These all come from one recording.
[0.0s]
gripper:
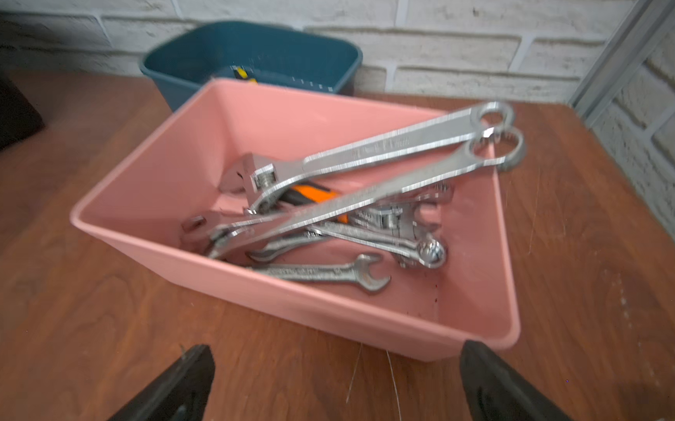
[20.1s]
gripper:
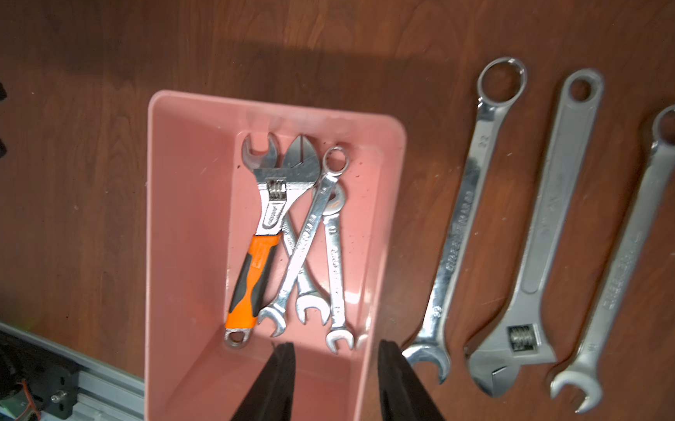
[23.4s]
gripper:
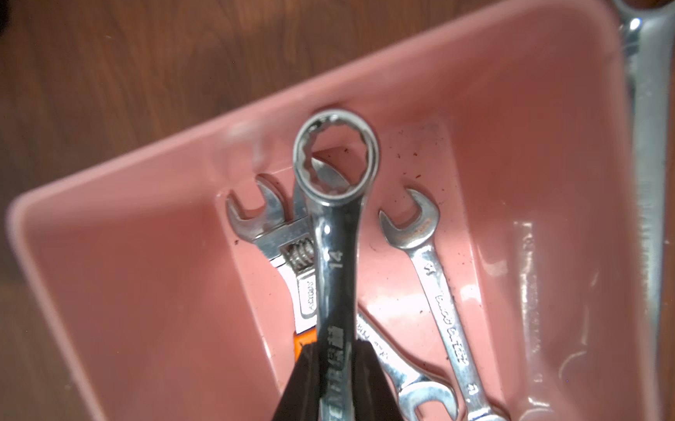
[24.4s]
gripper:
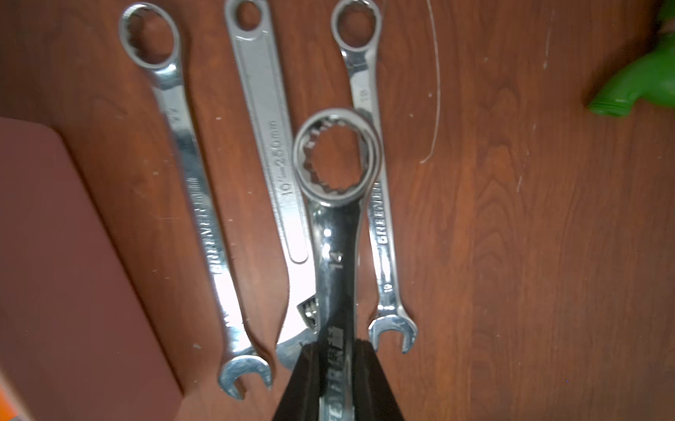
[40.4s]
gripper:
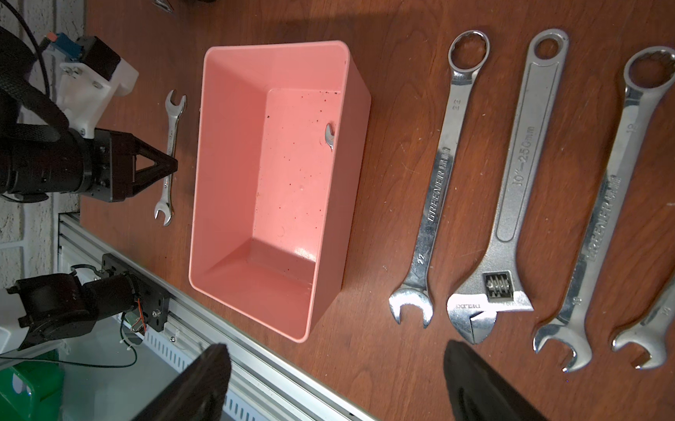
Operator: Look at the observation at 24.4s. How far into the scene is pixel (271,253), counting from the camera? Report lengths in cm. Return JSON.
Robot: {"answer_cm": 18.7}
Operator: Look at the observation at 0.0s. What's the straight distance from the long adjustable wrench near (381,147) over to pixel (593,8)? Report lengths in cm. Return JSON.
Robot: {"answer_cm": 34.2}
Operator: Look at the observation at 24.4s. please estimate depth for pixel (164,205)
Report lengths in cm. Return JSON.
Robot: {"answer_cm": 17.7}
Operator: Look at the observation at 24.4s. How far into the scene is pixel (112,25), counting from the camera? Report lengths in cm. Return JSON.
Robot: {"answer_cm": 15.4}
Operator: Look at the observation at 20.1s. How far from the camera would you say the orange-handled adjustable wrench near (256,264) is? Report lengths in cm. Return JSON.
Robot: {"answer_cm": 23.9}
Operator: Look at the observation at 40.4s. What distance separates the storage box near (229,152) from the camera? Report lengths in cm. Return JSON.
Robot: {"answer_cm": 28.8}
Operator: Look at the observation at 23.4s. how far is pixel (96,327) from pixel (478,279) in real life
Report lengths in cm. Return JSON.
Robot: {"answer_cm": 16.2}
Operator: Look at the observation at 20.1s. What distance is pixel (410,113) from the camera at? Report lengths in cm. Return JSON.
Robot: {"answer_cm": 21.4}
